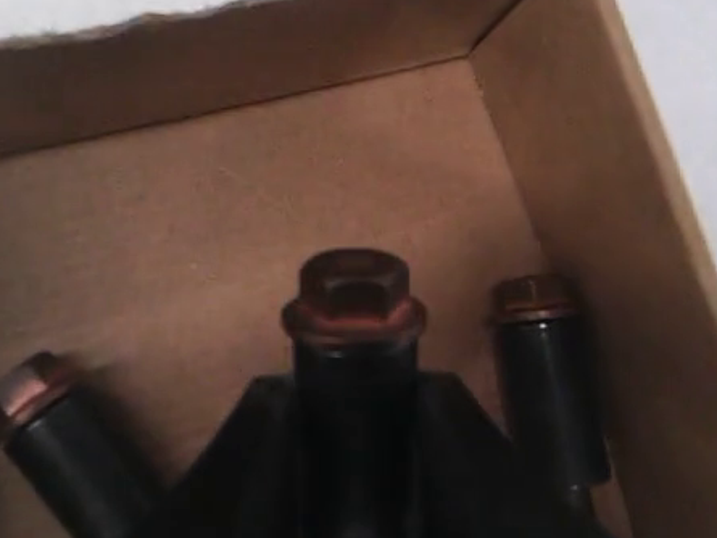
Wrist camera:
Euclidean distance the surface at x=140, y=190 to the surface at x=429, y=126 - 6.9 cm.
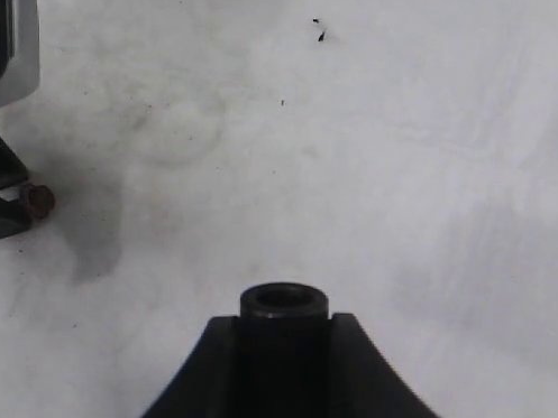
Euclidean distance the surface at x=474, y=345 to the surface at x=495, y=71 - 13.3 cm.
